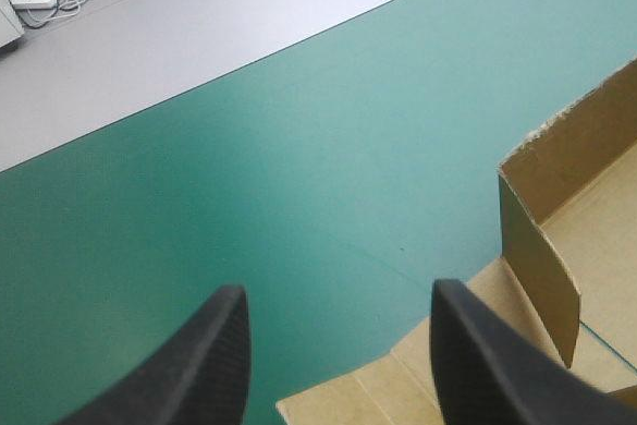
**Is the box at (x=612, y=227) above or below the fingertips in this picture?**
above

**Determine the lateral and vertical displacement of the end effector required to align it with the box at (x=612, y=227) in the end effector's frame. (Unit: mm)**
188 right, 88 down

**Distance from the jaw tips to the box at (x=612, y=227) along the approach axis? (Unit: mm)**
227

